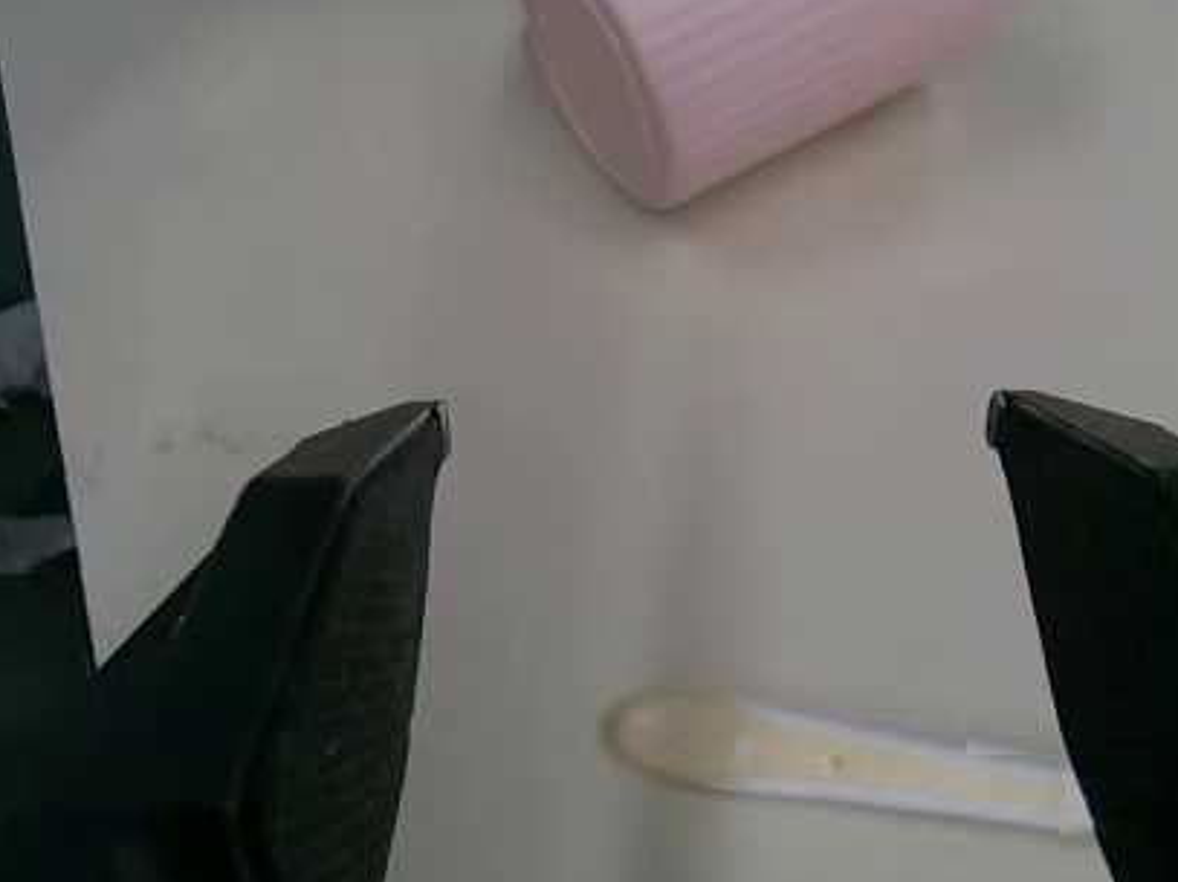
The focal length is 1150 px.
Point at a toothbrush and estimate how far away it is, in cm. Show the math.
Pixel: (698, 741)
Edge pixels: (843, 802), (858, 726)
Span in the image = sqrt((858 - 843)**2 + (802 - 726)**2) = 77 px
True span ~ 1.4 cm
Depth = focal length * true span / span in the image = 1150 * 1.4 / 77 = 20.9 cm
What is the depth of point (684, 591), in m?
0.228
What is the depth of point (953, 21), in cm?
27.1
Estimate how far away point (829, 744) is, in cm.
20.9
